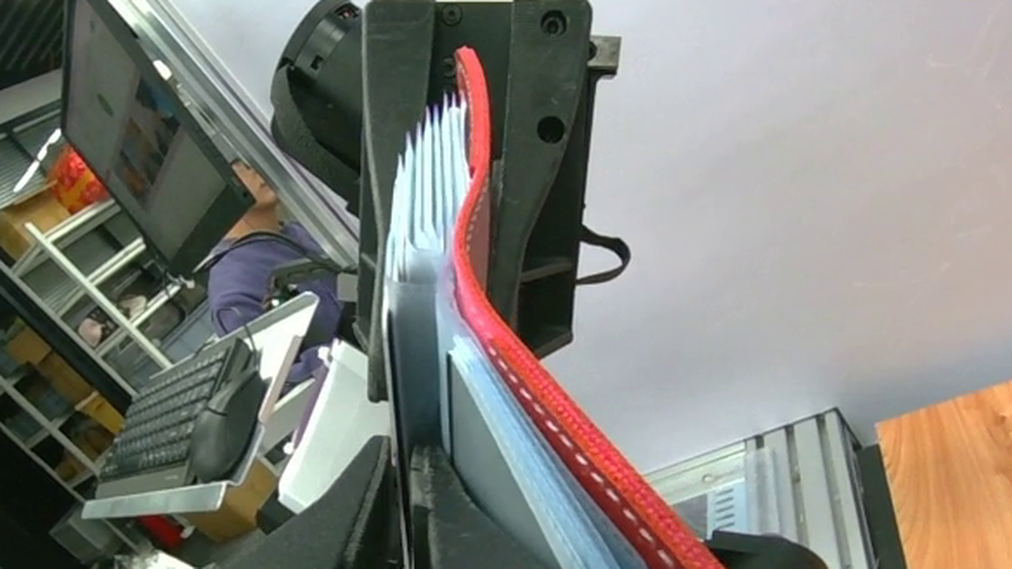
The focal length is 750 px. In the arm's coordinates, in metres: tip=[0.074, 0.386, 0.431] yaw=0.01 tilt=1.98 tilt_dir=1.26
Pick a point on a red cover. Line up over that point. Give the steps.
Red cover: at (673, 552)
Spot straight below the gripper: below the picture
Gap right in the picture ≈ 0.037 m
Gap up in the picture ≈ -0.053 m (as if seen from straight overhead; perspective puts the point's pixel above the landing spot)
Picture right, in the arm's axes = (cos(yaw), sin(yaw)) = (cos(0.01), sin(0.01)) = (1.000, 0.010)
Picture up, in the arm's axes = (-sin(yaw), cos(yaw)) = (-0.010, 1.000)
Move = gap right × picture right + gap up × picture up = 0.037 × (1.000, 0.010) + (-0.053) × (-0.010, 1.000) = (0.038, -0.053) m
New position = tip + move = (0.074, 0.386) + (0.038, -0.053) = (0.112, 0.333) m
Length of the move = √(0.038² + (-0.053)²) = 0.065 m
Lined up before moving (within 0.02 m)? 0.065 ≥ 0.02, so no
